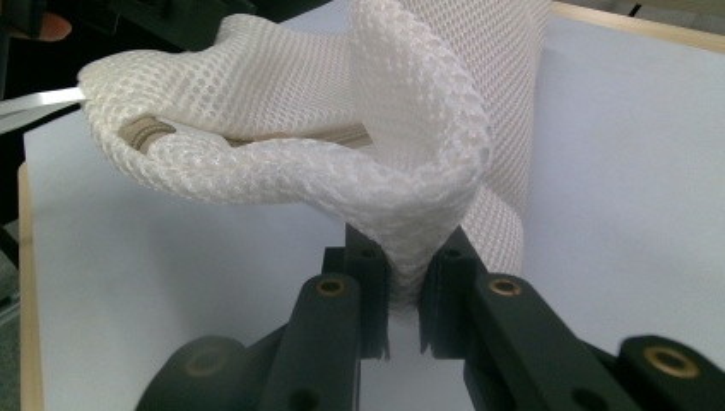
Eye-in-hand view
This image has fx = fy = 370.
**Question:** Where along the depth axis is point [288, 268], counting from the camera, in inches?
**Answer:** 8.8 in.

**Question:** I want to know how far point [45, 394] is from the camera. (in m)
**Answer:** 0.198 m.

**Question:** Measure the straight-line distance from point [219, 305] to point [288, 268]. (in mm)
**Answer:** 44 mm.

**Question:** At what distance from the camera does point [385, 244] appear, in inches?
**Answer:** 3.3 in.

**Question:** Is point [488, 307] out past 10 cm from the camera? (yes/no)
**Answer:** No.

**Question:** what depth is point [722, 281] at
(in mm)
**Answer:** 170 mm.

